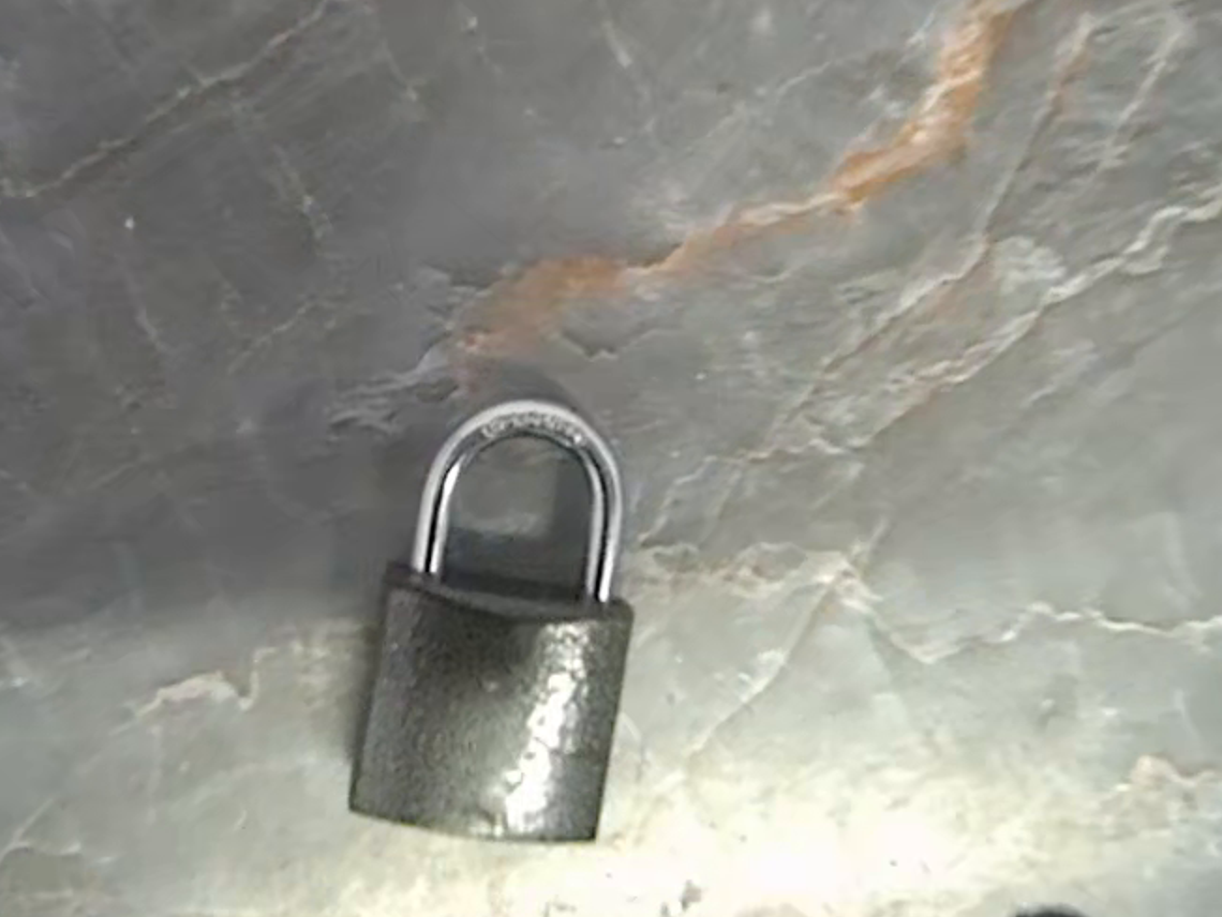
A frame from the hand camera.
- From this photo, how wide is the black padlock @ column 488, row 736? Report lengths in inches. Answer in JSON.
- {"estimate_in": 1.2}
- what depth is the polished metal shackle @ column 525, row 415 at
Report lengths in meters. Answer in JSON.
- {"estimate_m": 0.164}
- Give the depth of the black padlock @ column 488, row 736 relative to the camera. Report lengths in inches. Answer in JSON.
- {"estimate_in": 6.2}
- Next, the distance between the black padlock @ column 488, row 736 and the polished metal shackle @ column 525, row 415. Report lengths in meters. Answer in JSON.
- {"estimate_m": 0.038}
